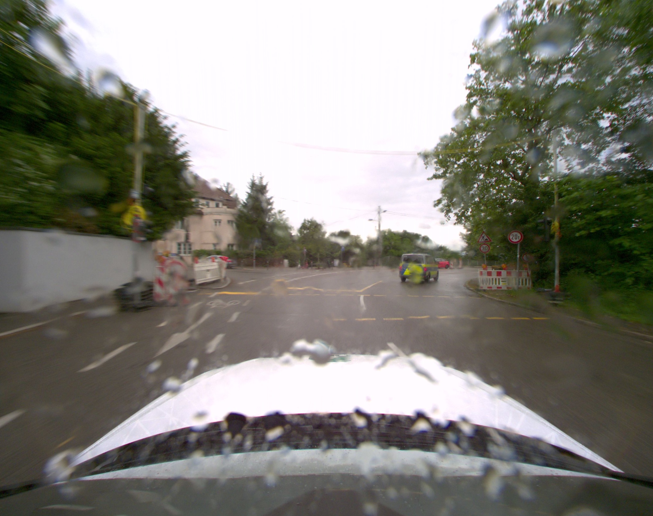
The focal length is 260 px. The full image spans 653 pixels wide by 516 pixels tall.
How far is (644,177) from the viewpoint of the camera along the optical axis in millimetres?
9877

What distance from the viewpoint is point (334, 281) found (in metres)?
16.5

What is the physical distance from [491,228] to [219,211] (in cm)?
3045

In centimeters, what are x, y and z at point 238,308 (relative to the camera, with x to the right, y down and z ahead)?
(-261, 148, 757)

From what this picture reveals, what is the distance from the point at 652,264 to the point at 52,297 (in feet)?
55.1

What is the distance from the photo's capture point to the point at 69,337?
4743mm

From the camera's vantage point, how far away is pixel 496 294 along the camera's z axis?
1151cm

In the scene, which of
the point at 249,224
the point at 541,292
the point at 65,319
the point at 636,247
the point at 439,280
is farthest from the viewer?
the point at 249,224

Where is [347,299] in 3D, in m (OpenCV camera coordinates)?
(0.74, 1.51, 9.32)

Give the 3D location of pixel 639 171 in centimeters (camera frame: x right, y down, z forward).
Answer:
(1220, -334, 996)

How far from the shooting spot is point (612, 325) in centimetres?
571

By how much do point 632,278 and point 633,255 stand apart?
0.74 metres

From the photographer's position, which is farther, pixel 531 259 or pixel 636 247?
pixel 531 259

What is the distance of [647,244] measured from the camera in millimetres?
7306

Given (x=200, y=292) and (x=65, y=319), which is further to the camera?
(x=200, y=292)

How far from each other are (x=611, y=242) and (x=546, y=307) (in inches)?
109

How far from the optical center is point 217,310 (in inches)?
284

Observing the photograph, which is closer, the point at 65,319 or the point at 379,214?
the point at 65,319

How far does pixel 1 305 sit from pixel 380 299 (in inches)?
417

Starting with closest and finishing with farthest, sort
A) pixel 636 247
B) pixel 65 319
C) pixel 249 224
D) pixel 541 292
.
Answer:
pixel 65 319 → pixel 636 247 → pixel 541 292 → pixel 249 224

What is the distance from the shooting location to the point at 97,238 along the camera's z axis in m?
8.69

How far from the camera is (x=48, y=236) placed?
6.89 m

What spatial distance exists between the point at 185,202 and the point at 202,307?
8.24m
